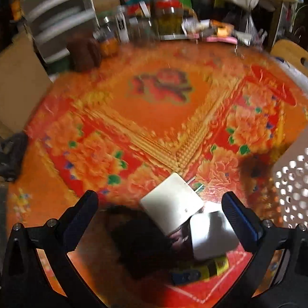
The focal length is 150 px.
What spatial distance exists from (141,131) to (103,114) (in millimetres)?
85

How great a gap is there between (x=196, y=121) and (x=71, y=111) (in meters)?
0.25

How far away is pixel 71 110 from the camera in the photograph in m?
0.26

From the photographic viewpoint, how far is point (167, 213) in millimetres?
132

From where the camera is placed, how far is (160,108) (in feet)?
0.77

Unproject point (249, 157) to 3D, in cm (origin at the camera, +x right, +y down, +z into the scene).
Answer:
(13.7, 0.6, 17.8)

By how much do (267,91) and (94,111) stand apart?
1.249ft

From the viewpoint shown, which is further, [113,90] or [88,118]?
[113,90]

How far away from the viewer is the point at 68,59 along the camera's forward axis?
0.34 meters

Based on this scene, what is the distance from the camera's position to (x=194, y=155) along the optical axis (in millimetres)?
190

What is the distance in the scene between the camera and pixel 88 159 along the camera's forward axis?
0.672ft

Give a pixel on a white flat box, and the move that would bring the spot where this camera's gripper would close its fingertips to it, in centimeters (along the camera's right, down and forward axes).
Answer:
(170,205), offset (1.1, 2.0, 0.5)

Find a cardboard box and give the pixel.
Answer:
(9, 78)

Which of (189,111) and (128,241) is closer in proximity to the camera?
(128,241)

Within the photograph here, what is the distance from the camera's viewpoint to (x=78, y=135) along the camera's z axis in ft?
0.75

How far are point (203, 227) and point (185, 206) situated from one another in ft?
0.09

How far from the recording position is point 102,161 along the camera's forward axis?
0.659ft

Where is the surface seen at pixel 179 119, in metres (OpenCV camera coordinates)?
(0.040, -0.055, 0.221)

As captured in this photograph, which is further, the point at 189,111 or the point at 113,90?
the point at 113,90
